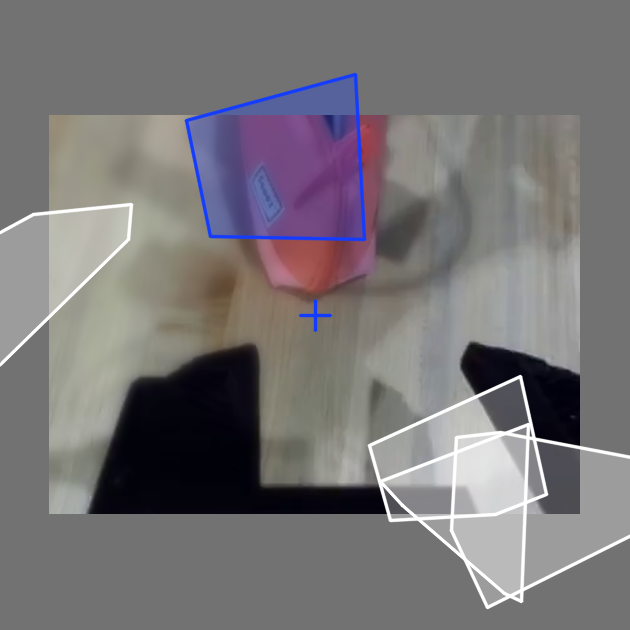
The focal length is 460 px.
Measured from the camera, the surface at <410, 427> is 31.6 centimetres away.
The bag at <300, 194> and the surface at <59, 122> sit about 20.3 centimetres from each other.
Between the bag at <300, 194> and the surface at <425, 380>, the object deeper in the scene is the surface at <425, 380>.
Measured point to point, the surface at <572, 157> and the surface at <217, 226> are 31.1 centimetres apart.
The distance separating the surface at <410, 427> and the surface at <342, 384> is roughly 5.3 centimetres.
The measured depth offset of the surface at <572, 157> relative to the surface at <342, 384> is 11.2 centimetres.
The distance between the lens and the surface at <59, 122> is 32.2 centimetres.
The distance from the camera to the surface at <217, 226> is 32.7 centimetres.
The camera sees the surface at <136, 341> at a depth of 28.8 centimetres.
